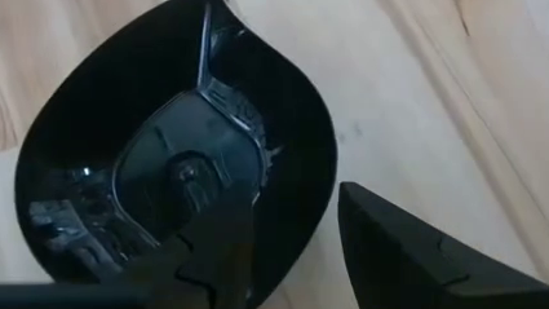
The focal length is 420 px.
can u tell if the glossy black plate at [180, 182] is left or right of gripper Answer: Left, judging by the image.
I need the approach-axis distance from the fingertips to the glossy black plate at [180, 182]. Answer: The glossy black plate at [180, 182]: 2.1 centimeters.
